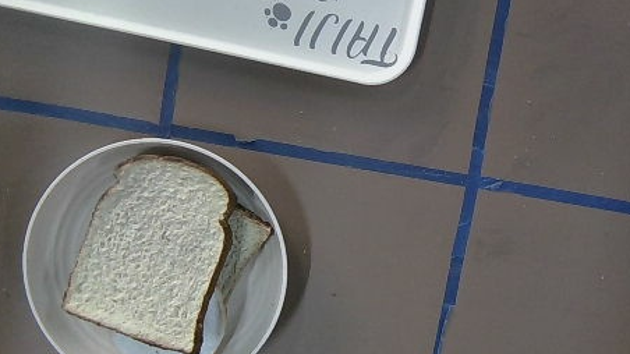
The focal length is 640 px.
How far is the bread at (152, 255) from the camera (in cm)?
46.9
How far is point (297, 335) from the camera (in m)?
0.521
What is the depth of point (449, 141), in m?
0.509
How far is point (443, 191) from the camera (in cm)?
51.2
